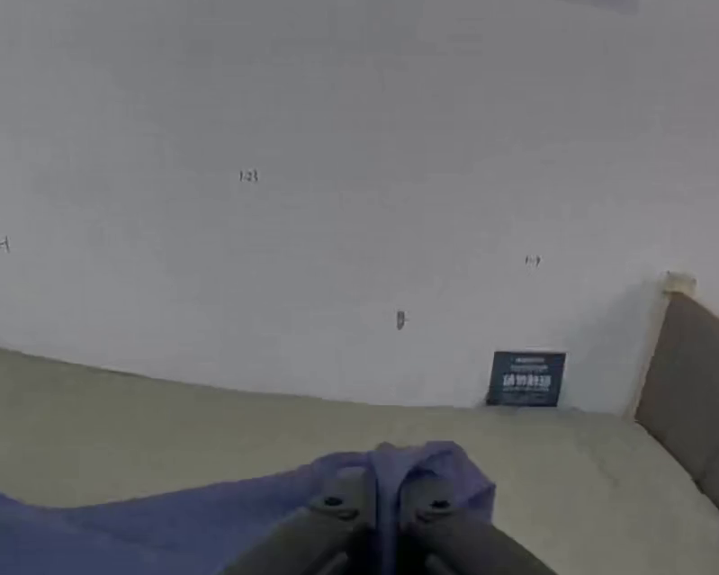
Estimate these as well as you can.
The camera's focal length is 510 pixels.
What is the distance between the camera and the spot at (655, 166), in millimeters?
Roughly 994 mm from the viewpoint.
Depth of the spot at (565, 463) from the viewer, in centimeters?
91.6 cm from the camera.
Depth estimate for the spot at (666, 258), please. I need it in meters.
It's about 1.064 m away.
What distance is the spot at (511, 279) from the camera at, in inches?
42.7 in or so.
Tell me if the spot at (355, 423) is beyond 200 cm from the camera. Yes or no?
No.
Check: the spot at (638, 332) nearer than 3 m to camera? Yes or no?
Yes.
